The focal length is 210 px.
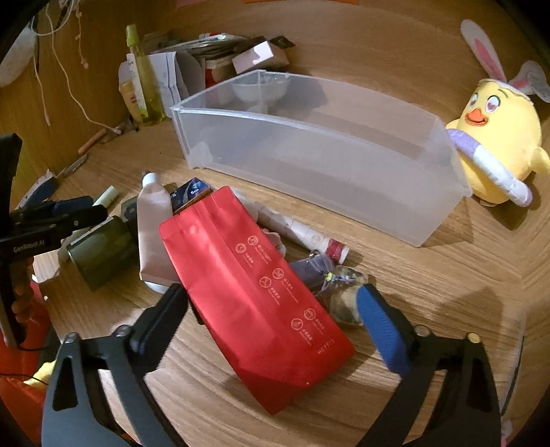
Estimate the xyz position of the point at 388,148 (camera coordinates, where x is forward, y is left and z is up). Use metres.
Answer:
(0.242, -0.159, 0.108)

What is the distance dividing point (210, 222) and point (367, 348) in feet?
0.416

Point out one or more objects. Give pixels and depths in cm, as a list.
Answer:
- pouch (257, 292): 10.4 cm

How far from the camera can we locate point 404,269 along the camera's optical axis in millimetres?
143

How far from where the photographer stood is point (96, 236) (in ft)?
0.371

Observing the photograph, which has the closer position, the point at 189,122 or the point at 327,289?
the point at 327,289

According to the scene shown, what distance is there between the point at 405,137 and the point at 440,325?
224mm

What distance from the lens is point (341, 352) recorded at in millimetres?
88

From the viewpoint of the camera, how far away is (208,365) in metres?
0.108

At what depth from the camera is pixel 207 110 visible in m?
0.150

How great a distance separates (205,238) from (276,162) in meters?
0.087

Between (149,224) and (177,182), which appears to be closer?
(149,224)

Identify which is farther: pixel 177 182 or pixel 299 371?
pixel 177 182

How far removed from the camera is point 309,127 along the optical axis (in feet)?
0.411

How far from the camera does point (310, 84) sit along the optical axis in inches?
8.95

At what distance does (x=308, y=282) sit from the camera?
0.396 feet

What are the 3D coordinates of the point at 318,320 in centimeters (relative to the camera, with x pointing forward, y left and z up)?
(9.7, -2.3, -4.6)

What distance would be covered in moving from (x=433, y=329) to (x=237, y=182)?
219 millimetres
